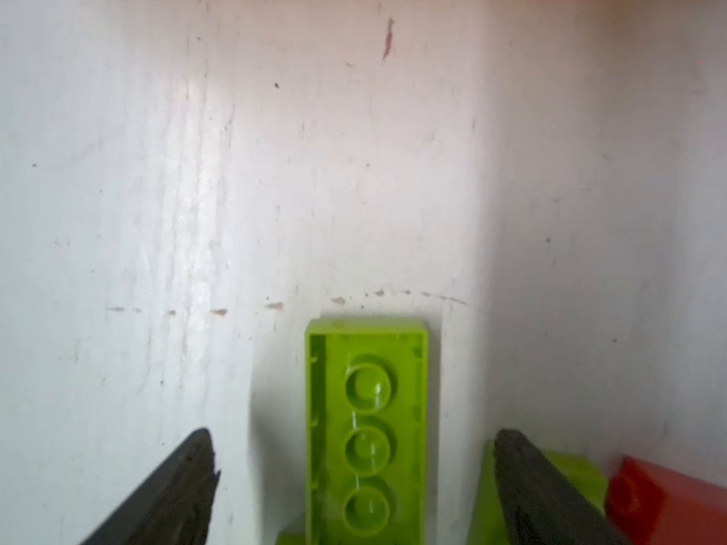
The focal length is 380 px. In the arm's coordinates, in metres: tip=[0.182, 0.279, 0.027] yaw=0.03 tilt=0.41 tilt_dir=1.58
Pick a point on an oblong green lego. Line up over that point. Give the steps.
Oblong green lego: at (368, 425)
Going straight down, the gripper lands at: (345, 428)
Offset right in the picture ≈ 0.006 m
Offset up in the picture ≈ 0.002 m
Picture right, in the arm's axes = (cos(yaw), sin(yaw)) = (cos(0.03), sin(0.03)) = (1.000, 0.030)
Picture up, in the arm's axes = (-sin(yaw), cos(yaw)) = (-0.030, 1.000)
Move = offset right × picture right + offset up × picture up = 0.006 × (1.000, 0.030) + 0.002 × (-0.030, 1.000) = (0.006, 0.002) m
Goal = tip + move = (0.182, 0.279) + (0.006, 0.002) = (0.188, 0.281) m
Length of the move = √(0.006² + 0.002²) = 0.006 m
Already lined up (within 0.02 m)? 0.006 < 0.02, so yes
